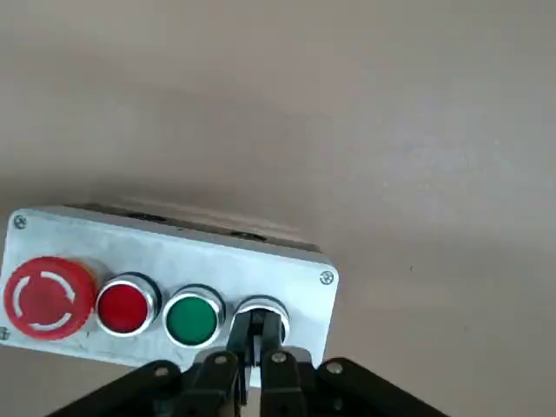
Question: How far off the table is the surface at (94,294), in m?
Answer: 0.079 metres

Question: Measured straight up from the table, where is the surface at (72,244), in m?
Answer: 0.068 metres

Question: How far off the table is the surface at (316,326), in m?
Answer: 0.067 metres

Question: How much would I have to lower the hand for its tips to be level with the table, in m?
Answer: 0.082 metres

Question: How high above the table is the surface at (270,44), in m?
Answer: 0.000 metres

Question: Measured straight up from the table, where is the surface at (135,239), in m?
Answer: 0.068 metres

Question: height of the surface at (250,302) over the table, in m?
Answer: 0.074 metres

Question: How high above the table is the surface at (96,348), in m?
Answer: 0.067 metres

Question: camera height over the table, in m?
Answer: 0.232 metres

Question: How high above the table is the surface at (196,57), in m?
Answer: 0.000 metres

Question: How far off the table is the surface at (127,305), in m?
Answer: 0.079 metres

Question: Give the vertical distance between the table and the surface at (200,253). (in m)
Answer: 0.068 metres

